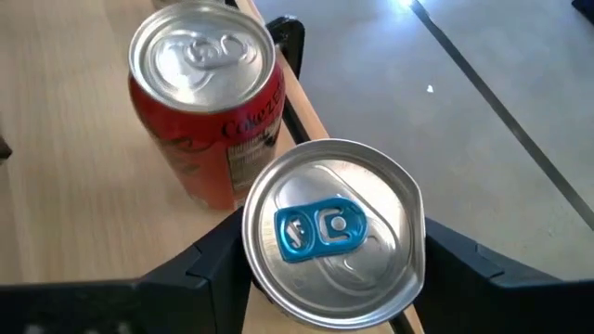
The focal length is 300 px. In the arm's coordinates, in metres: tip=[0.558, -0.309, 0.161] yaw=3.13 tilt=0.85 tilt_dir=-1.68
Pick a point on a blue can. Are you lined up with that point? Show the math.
Blue can: at (327, 232)
Spot straight below the gripper: (331, 218)
Error right in the image ≈ -0.007 m
Error up in the image ≈ -0.012 m
Image right, in the arm's axes = (cos(yaw), sin(yaw)) = (cos(3.13), sin(3.13)) = (-1.000, 0.012)
Image up, in the arm's axes = (-sin(yaw), cos(yaw)) = (-0.012, -1.000)
Move = error right * image right + error up * image up = -0.007 * (-1.000, 0.012) + (-0.012) * (-0.012, -1.000) = (0.007, 0.012) m
New position = tip + move = (0.558, -0.309) + (0.007, 0.012) = (0.565, -0.297) m
Length of the move = sqrt(0.007^2 + 0.012^2) = 0.014 m
Lined up (within 0.02 m)? 0.014 < 0.02, so yes
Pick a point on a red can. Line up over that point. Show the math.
Red can: at (207, 102)
Spot straight below the gripper: (331, 218)
Error right in the image ≈ -0.047 m
Error up in the image ≈ 0.037 m
Image right, in the arm's axes = (cos(yaw), sin(yaw)) = (cos(3.13), sin(3.13)) = (-1.000, 0.012)
Image up, in the arm's axes = (-sin(yaw), cos(yaw)) = (-0.012, -1.000)
Move = error right * image right + error up * image up = -0.047 * (-1.000, 0.012) + 0.037 * (-0.012, -1.000) = (0.047, -0.038) m
New position = tip + move = (0.558, -0.309) + (0.047, -0.038) = (0.605, -0.347) m
Length of the move = sqrt(0.047^2 + (-0.038)^2) = 0.060 m
Already lined up (within 0.02 m)? 0.060 >= 0.02, so no
